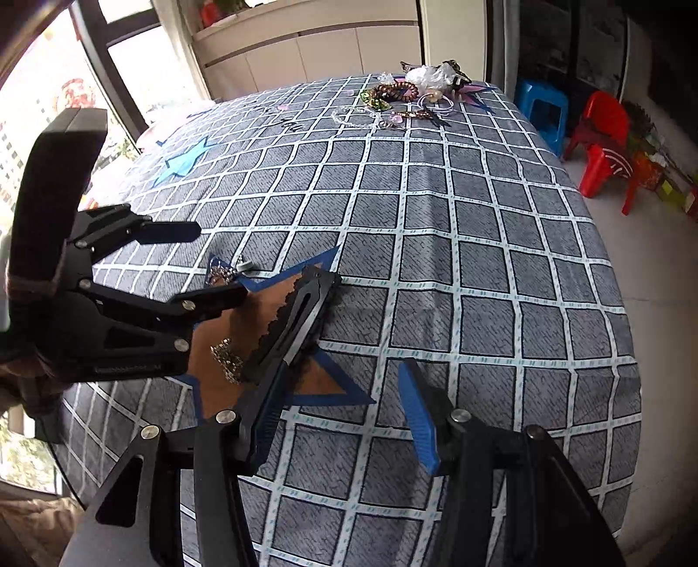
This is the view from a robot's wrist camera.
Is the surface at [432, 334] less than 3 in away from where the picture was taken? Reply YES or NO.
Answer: NO
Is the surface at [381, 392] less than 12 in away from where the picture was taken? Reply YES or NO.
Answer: YES
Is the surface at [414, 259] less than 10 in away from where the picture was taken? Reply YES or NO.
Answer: YES
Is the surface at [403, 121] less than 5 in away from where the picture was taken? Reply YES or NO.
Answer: NO
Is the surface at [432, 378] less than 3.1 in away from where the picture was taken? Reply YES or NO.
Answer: NO
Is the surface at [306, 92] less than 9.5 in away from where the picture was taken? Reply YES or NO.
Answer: NO
